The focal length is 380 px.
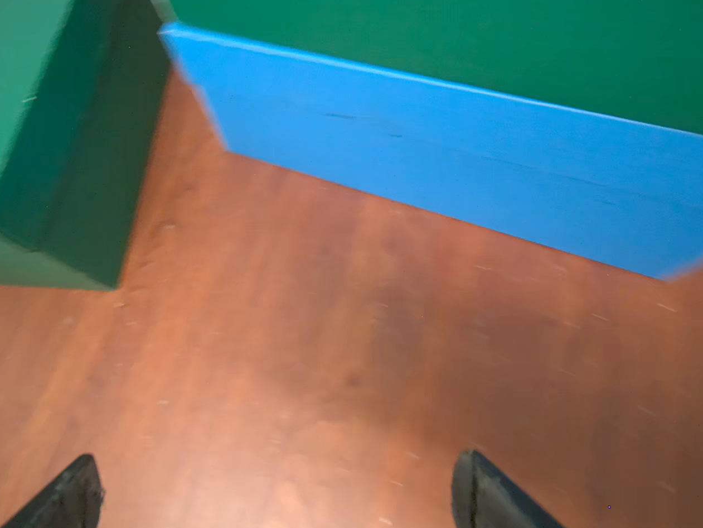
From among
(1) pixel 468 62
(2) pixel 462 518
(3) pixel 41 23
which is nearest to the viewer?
(2) pixel 462 518

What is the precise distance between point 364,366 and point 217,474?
0.122 meters

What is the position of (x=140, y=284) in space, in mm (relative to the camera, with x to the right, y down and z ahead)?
(-178, 16, 289)

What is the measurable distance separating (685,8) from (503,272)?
170 mm

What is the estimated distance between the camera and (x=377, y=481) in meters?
0.246

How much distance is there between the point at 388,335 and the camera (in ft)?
0.912

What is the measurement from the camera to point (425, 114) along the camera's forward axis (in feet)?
0.724

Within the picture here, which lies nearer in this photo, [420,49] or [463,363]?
[420,49]

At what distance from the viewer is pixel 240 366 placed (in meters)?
0.269

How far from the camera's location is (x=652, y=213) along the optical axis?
236mm

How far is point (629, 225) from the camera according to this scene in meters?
0.250

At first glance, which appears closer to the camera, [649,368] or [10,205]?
[10,205]

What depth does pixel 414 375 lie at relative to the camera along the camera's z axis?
0.269 meters

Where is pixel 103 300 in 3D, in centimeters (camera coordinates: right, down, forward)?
(-20.9, 2.9, 28.5)

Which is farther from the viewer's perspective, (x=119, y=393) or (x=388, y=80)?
(x=119, y=393)

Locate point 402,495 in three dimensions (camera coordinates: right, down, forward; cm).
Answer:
(2.9, 13.5, 24.4)

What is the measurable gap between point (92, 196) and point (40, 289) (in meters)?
0.107

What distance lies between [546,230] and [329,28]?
18.8 cm

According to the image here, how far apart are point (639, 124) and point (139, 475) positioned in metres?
0.339

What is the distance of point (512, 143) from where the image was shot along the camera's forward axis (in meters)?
0.220

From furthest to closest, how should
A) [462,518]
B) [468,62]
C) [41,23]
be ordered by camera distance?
[41,23], [468,62], [462,518]

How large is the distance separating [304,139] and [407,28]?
0.388ft

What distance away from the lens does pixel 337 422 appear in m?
0.257
